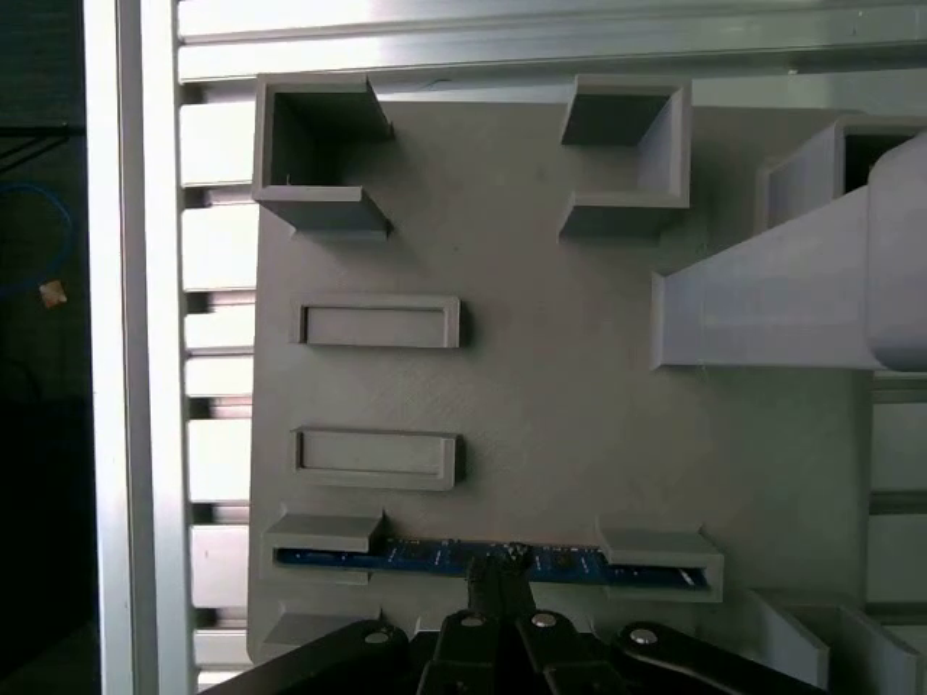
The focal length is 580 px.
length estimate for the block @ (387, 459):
2.2 inches
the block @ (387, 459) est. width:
0.7 inches
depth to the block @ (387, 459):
7.7 inches
